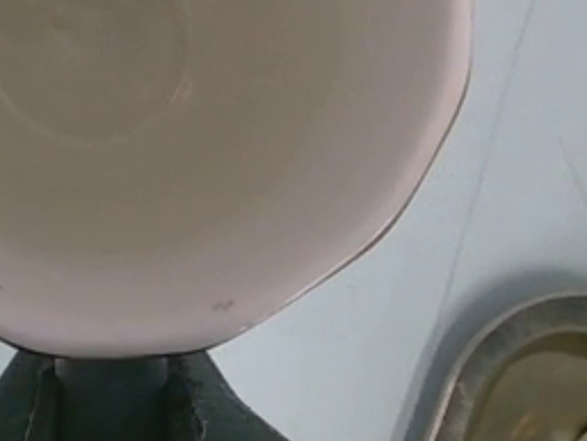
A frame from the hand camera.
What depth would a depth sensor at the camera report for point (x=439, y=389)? Around 0.265 m.
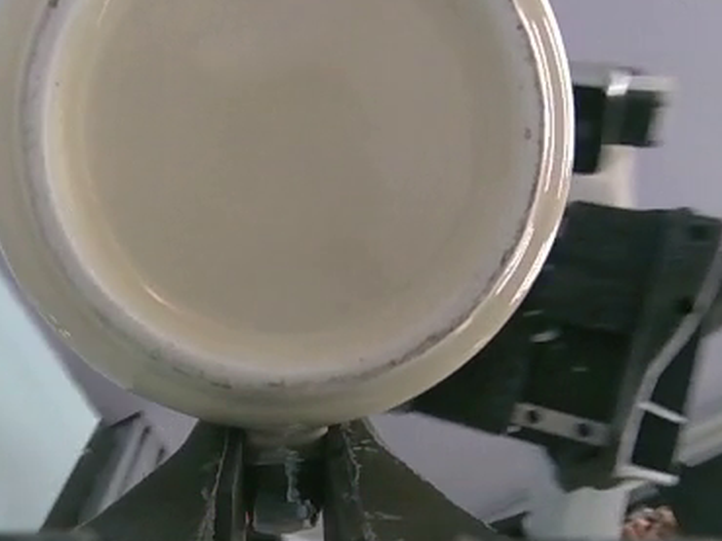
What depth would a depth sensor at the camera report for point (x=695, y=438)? Around 0.861 m.
